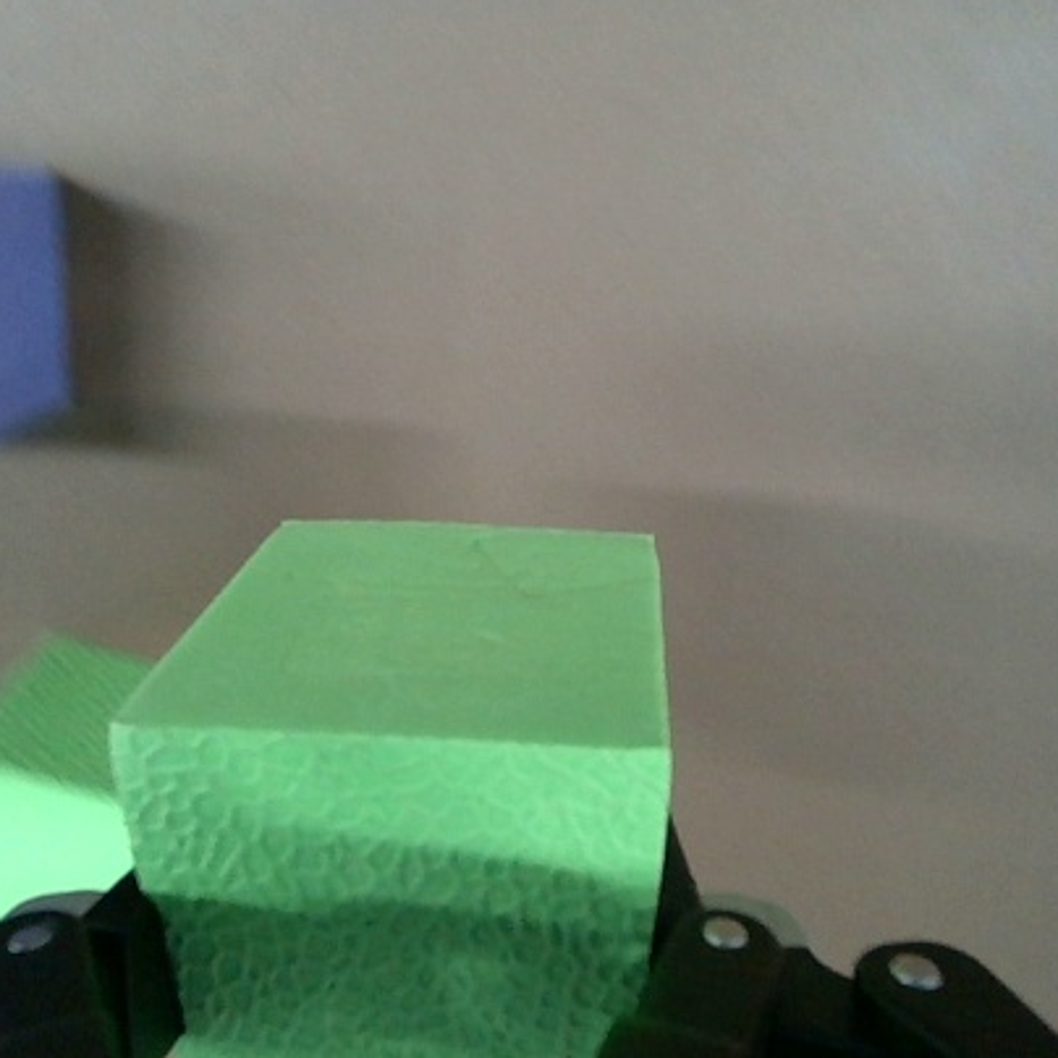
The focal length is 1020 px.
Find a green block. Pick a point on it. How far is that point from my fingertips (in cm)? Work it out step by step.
Where the fingertips would meet: at (431, 866), depth ≈ 16.4 cm
Green block: at (391, 771), depth ≈ 10.9 cm
Forward = object depth − fingertip depth = 10.9 − 16.4 = -5.5 cm
Right of the fingertips ≈ -0.1 cm
Down from the fingertips ≈ -3.1 cm
Distance = √(forward² + right² + down²) = √((-5.5)² + (-0.1)² + (-3.1)²) = 6.3 cm
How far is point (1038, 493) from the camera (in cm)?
26.1
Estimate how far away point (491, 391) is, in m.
0.261
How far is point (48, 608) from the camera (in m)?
0.286
